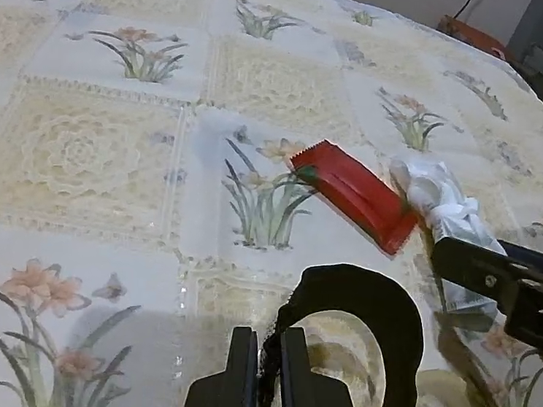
how long is the thing, the red packet
(Unit: cm) Return JSON.
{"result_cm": 7.2}
Need depth of the bench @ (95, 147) from the camera. (Unit: cm) Return JSON.
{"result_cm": 20.3}
